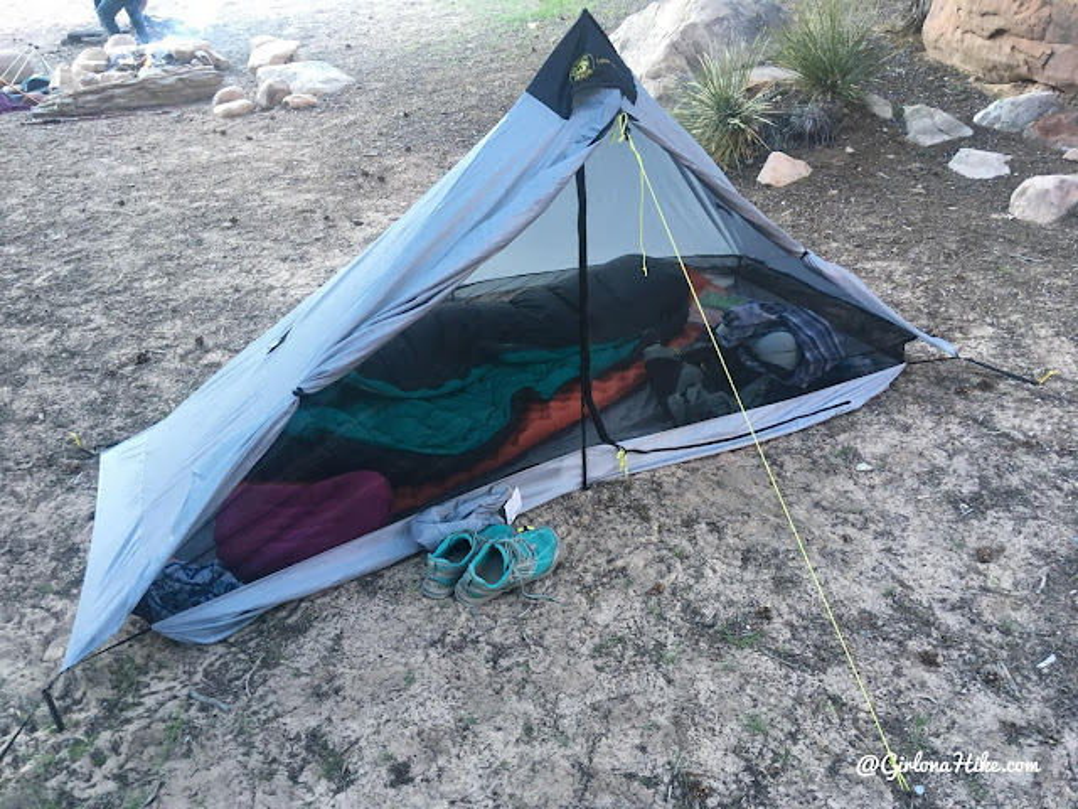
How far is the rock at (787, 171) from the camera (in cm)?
553.7
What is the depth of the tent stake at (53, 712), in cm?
236.9
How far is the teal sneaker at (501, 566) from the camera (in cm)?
271.5
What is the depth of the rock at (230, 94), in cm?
839.8
